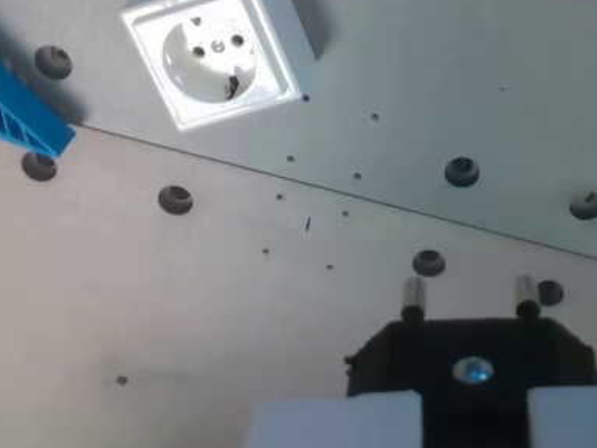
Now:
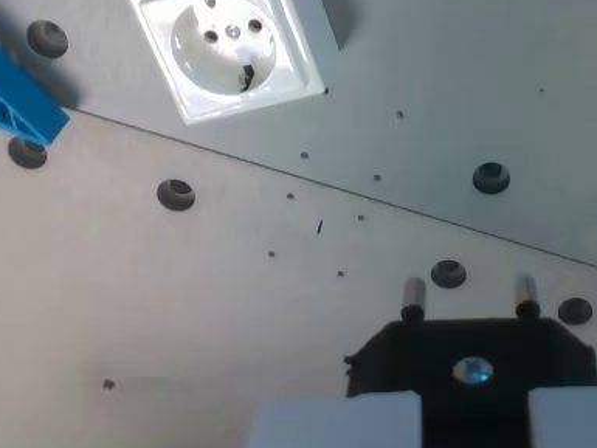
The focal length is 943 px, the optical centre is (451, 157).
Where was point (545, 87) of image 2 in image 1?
[505, 86]
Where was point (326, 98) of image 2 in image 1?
[307, 105]
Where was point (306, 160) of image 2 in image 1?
[292, 163]
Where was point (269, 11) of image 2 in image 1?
[249, 27]
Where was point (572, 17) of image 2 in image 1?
[526, 21]
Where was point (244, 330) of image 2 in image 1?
[243, 324]
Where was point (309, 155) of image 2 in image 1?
[295, 158]
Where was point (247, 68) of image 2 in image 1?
[232, 79]
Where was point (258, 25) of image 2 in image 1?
[240, 40]
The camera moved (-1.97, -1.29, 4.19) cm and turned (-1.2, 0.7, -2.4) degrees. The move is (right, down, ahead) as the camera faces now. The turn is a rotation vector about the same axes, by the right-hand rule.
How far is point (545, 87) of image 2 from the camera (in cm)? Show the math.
Same point in image 1: (505, 86)
Lens distortion: small
With the camera's turn undone = (505, 86) rotated by (1.2, -0.7, 2.4) degrees = (497, 68)
Shift in x = 497 - 545 = -48 px
Pixels from centre = 497 - 451 = 46 px
Depth = (focal length * move right - pixels from centre * move ahead) / shift = (943 * (-1.97) - 46 * 4.19) / (-48) = (-1857.71 - 192.74) / (-48) = -2050.45 / (-48) = 42.7 cm
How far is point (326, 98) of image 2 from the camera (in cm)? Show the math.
Same point in image 1: (307, 105)
Lens distortion: small
With the camera's turn undone = (307, 105) rotated by (1.2, -0.7, 2.4) degrees = (298, 79)
Shift in x = 298 - 326 = -28 px
Pixels from centre = 298 - 451 = -153 px
Depth = (focal length * move right - pixels from centre * move ahead) / shift = (943 * (-1.97) - (-153) * 4.19) / (-28) = (-1857.71 - (-641.07)) / (-28) = -1216.64 / (-28) = 43.5 cm
